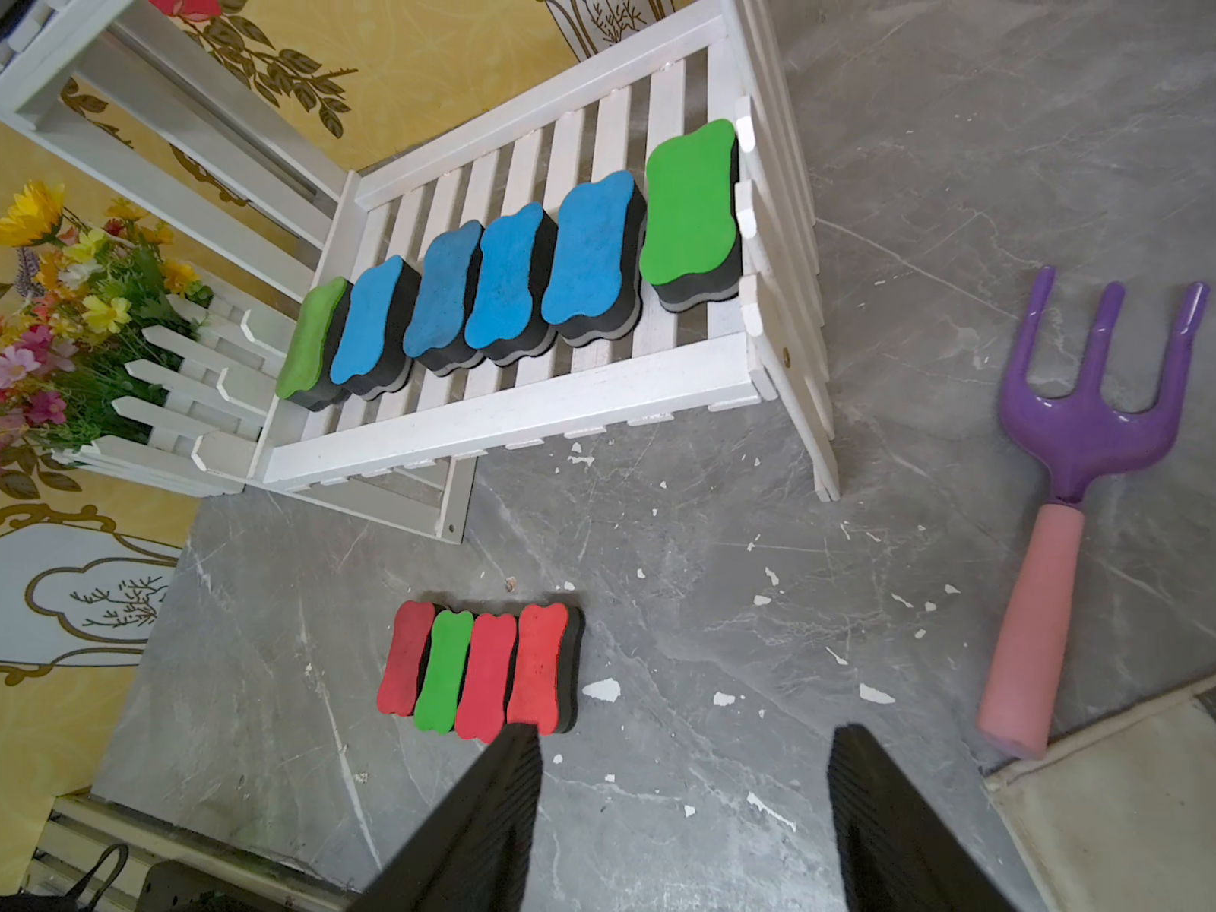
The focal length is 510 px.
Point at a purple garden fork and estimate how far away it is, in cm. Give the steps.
Pixel: (1092, 441)
Edges: (1012, 754), (1118, 282)
Apparent size = √((1118 − 1012)² + (754 − 282)²) = 484 px
Actual size ≈ 22.0 cm
Distance = focal length × actual size / apparent size = 510 × 22.0 / 484 = 23.2 cm
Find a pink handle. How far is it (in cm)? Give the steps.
Pixel: (1016, 710)
Edges: (1008, 752), (1057, 504)
Apparent size = √((1057 − 1008)² + (752 − 504)²) = 253 px
Actual size ≈ 10.4 cm
Distance = focal length × actual size / apparent size = 510 × 10.4 / 253 = 21.0 cm
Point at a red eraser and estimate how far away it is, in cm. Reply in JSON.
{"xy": [397, 695], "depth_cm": 35.2}
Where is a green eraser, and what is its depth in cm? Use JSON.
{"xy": [454, 622], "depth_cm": 35.4}
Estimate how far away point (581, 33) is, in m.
0.565
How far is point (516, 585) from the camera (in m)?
0.364
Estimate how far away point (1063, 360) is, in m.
0.270
